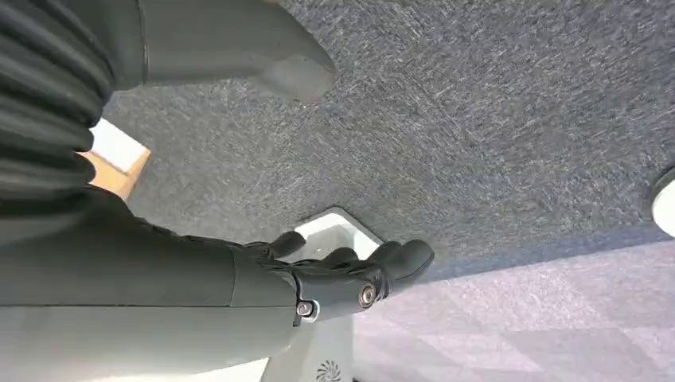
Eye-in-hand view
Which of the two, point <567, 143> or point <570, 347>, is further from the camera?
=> point <570, 347>
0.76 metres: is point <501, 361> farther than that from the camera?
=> Yes
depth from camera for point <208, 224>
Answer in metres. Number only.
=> 1.68
